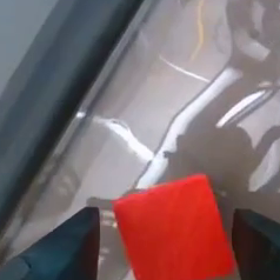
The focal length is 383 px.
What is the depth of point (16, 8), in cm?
13.3
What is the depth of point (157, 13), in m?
0.145
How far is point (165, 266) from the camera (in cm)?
10.6
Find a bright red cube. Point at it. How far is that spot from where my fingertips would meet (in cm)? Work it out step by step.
Where the fingertips would meet: at (166, 231), depth ≈ 11.0 cm
Bright red cube: at (175, 232), depth ≈ 10.6 cm
Forward = object depth - fingertip depth = 10.6 - 11.0 = -0.4 cm
Right of the fingertips ≈ 0.2 cm
Down from the fingertips ≈ 0.0 cm
Distance = √(forward² + right² + down²) = √((-0.4)² + 0.2² + 0.0²) = 0.4 cm
